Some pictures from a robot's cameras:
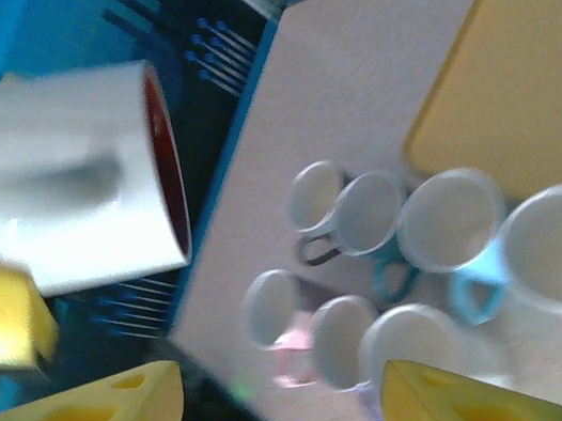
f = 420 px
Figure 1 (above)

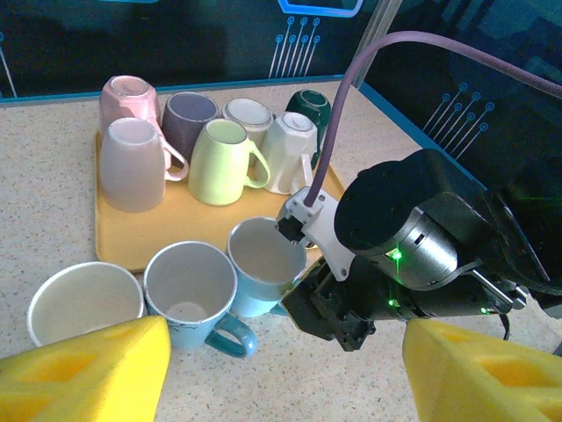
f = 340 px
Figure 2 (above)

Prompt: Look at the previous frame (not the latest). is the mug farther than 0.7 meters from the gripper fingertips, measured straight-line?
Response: No

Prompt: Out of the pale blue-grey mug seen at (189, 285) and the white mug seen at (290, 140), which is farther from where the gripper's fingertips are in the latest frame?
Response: white mug

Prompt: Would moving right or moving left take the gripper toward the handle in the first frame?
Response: right

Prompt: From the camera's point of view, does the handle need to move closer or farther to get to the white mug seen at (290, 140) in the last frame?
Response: farther

